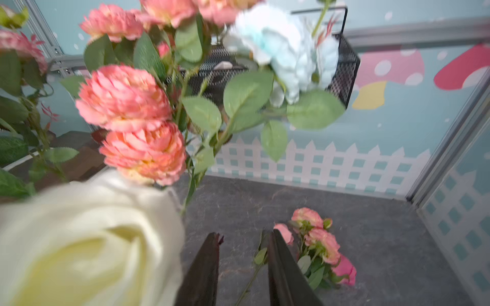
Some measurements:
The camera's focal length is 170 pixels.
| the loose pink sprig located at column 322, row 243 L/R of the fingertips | right |
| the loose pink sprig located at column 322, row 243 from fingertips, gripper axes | right 18.5 cm, down 27.1 cm, forward 20.0 cm |
